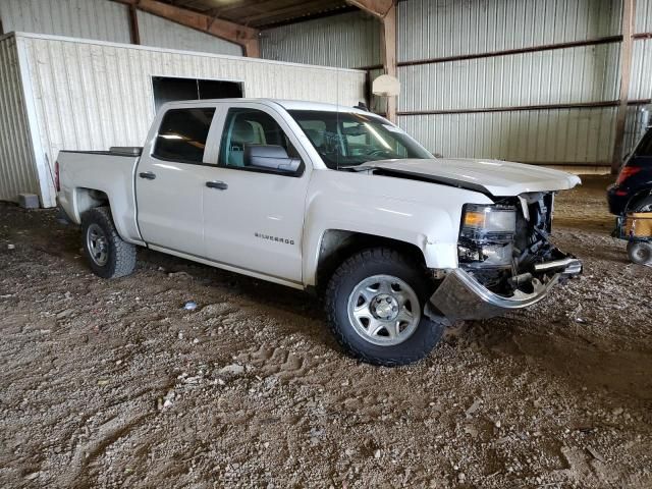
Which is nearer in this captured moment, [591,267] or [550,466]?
[550,466]

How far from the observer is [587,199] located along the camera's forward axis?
36.0 feet

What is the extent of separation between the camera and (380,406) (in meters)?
3.11

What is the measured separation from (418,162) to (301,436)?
2.13m

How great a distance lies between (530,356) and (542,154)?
13137 millimetres

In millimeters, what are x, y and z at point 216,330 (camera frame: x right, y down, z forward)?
(-911, 716, 4238)

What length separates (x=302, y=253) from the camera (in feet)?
12.4

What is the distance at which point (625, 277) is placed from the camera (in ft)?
18.1

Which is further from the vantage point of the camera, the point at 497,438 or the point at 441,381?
the point at 441,381

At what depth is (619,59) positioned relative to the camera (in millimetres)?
13633

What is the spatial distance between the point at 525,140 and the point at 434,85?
142 inches

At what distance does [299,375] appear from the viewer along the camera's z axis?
3502 mm

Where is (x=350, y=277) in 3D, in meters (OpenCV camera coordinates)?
(0.17, 0.23, 3.47)

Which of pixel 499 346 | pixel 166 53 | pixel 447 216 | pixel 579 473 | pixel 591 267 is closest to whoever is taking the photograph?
pixel 579 473

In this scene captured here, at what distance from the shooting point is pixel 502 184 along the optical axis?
123 inches

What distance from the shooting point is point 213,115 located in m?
4.46

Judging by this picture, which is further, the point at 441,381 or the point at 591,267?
the point at 591,267

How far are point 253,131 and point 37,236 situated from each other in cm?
557

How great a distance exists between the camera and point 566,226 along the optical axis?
829 centimetres

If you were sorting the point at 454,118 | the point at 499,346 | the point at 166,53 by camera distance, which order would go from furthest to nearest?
1. the point at 454,118
2. the point at 166,53
3. the point at 499,346

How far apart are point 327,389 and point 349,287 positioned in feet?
2.25

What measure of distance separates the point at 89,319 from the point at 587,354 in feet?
13.5

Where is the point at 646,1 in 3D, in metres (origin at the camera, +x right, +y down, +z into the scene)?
(8.17, -6.20, 12.98)
